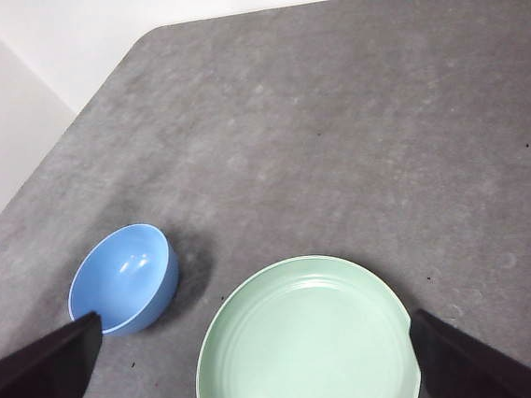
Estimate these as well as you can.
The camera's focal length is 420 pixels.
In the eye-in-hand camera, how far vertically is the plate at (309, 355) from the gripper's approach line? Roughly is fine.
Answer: down by 0.18 metres
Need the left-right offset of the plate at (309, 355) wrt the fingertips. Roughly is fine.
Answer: right by 0.05 metres
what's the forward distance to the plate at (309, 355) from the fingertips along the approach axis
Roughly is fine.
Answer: 0.21 metres
